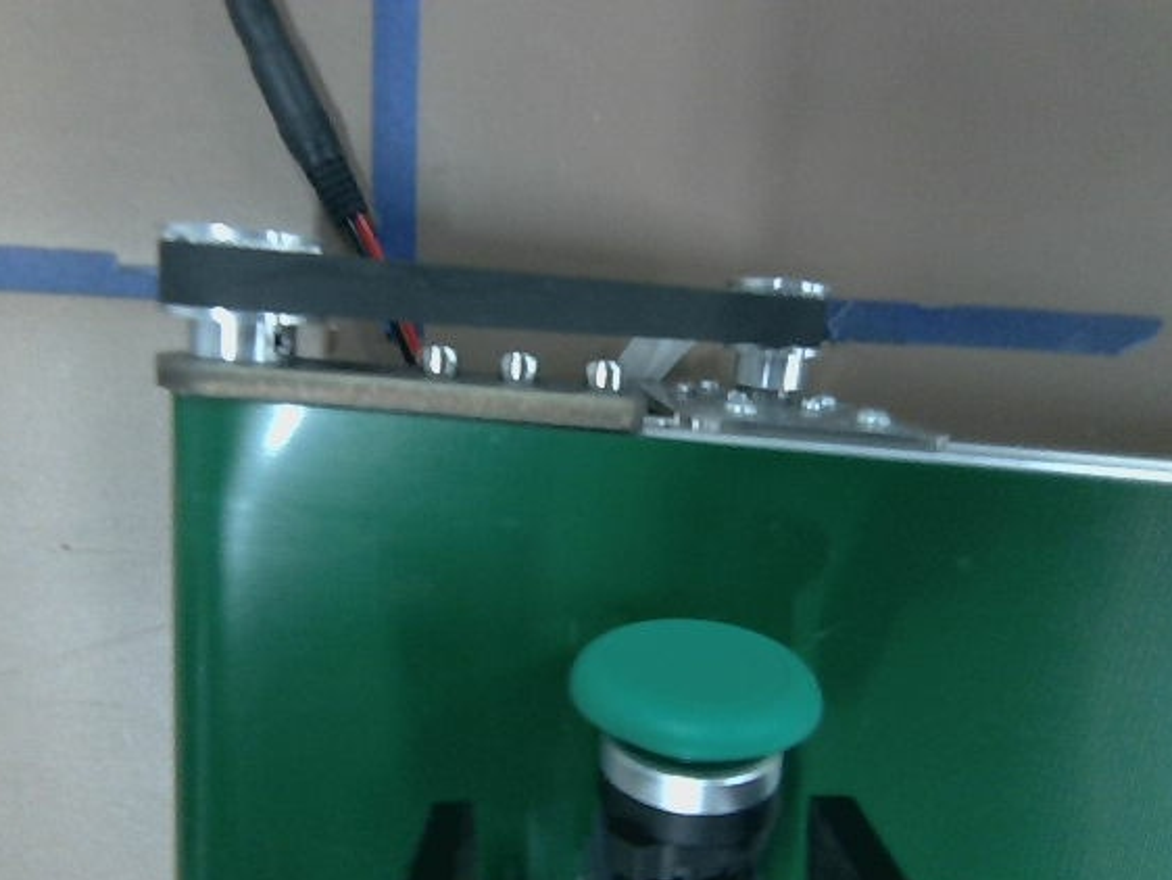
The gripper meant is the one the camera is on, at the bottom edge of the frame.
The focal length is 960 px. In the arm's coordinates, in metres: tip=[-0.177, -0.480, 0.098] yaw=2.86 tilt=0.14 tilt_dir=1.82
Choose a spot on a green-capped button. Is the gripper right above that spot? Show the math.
Green-capped button: pixel (693, 697)
Going straight down, the gripper lands at: (637, 850)
Offset right in the picture ≈ 0.008 m
Offset up in the picture ≈ 0.029 m
Picture right, in the arm's axes = (cos(yaw), sin(yaw)) = (cos(2.86), sin(2.86)) = (-0.961, 0.278)
Picture up, in the arm's axes = (-sin(yaw), cos(yaw)) = (-0.278, -0.961)
Move = offset right × picture right + offset up × picture up = 0.008 × (-0.961, 0.278) + 0.029 × (-0.278, -0.961) = (-0.016, -0.026) m
New position = tip + move = (-0.177, -0.480) + (-0.016, -0.026) = (-0.193, -0.506) m
Length of the move = √((-0.016)² + (-0.026)²) = 0.031 m
Lined up (within 0.02 m)? 0.031 ≥ 0.02, so no
